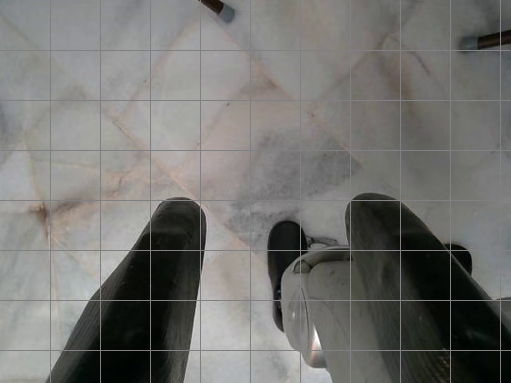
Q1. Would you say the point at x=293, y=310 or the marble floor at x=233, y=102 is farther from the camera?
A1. The marble floor at x=233, y=102

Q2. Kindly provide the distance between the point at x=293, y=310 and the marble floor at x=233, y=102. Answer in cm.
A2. 43.8 cm

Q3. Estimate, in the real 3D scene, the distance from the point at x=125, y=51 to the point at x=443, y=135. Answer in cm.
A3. 59.7 cm

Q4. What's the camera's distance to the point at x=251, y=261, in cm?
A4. 64.8 cm

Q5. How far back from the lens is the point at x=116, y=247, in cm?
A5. 66.2 cm

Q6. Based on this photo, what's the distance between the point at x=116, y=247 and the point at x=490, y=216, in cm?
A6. 68.4 cm

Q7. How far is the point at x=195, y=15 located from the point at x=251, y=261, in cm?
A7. 46.4 cm

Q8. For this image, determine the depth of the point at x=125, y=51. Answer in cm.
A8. 65.9 cm

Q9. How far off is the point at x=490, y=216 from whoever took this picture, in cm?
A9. 63.5 cm

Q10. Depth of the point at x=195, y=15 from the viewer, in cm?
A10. 65.8 cm

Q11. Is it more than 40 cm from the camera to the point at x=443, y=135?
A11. Yes

